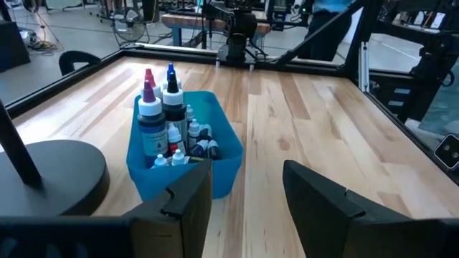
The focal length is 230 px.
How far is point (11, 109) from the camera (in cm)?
40.3
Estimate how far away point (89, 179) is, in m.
0.265
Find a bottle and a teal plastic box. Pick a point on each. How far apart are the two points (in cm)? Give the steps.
Bottle: pixel (150, 117), depth ≈ 27.4 cm
Teal plastic box: pixel (152, 180), depth ≈ 23.6 cm
Offset across the image ≈ 6.7 cm
Depth offset = 27.4 - 23.6 = 3.8 cm
Straight-line distance = √(offset across the image² + depth offset²) = √(6.7² + 3.8²) = 7.7 cm
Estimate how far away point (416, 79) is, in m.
0.727
